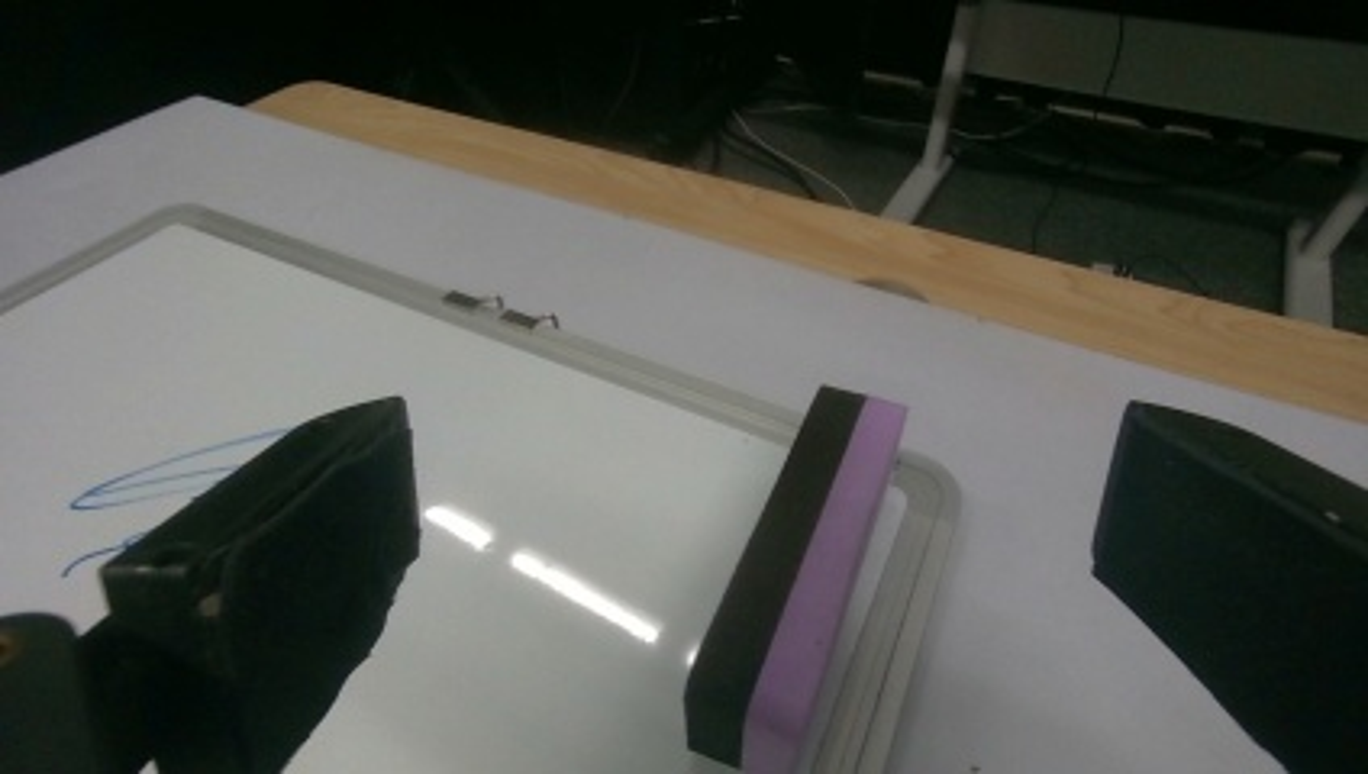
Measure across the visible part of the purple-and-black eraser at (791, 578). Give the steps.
Actual span ~ 2.8 cm
Opposite edges: (738, 563), (847, 595)
Span in the image = sqrt((847 - 738)**2 + (595 - 563)**2) = 114 px
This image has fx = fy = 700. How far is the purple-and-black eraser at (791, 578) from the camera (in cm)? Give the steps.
Distance from the camera = focal length * actual span / span in the image = 700 * 2.8 / 114 = 17.2 cm
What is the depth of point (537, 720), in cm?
20.1
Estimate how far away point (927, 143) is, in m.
1.65
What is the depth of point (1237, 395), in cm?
30.0
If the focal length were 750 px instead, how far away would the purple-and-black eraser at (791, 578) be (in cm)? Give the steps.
Distance from the camera = focal length * actual span / span in the image = 750 * 2.8 / 114 = 18.4 cm
